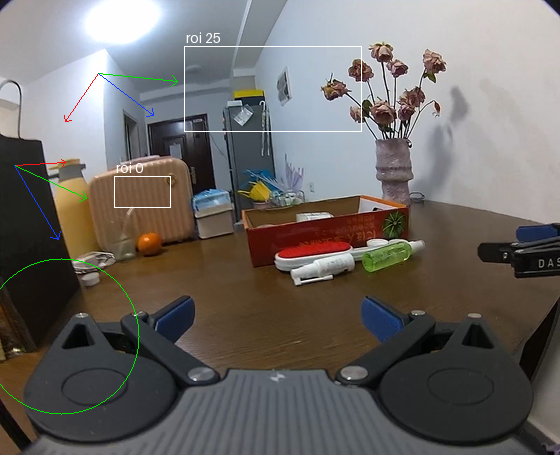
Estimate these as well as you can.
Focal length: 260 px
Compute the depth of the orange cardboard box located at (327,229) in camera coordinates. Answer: 46.6 centimeters
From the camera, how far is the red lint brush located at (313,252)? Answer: 41.7 centimeters
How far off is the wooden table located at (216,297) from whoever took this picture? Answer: 36.4 centimeters
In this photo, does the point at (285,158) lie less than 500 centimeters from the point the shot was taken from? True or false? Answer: True
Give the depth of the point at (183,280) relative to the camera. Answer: 43.7 centimeters
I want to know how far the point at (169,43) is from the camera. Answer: 241.8 centimeters
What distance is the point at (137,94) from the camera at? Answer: 363.9 centimeters
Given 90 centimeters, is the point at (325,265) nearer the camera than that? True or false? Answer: True
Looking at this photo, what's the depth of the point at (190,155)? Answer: 463.5 centimeters
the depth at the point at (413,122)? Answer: 91.7 centimeters
